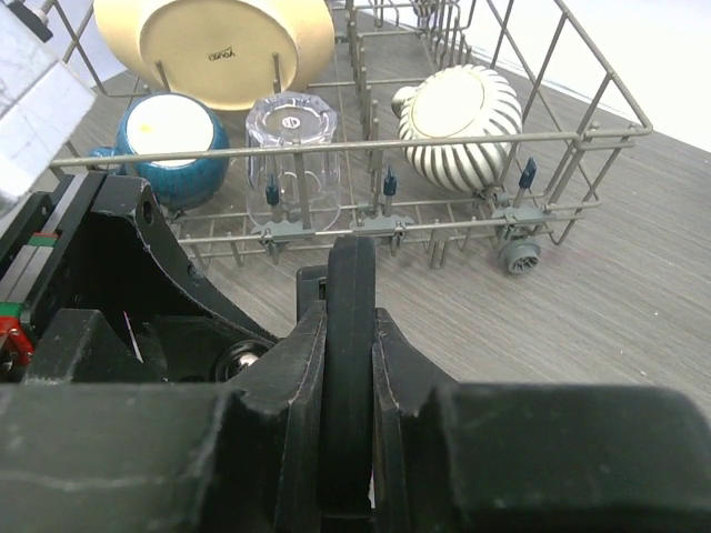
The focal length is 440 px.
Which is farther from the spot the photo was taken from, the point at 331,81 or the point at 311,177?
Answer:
The point at 331,81
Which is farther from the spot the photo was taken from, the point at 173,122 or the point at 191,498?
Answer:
The point at 173,122
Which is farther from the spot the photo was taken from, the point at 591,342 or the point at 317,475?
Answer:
The point at 591,342
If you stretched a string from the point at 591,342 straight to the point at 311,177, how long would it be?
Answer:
About 0.268 m
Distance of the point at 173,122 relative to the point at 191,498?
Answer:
About 0.339 m
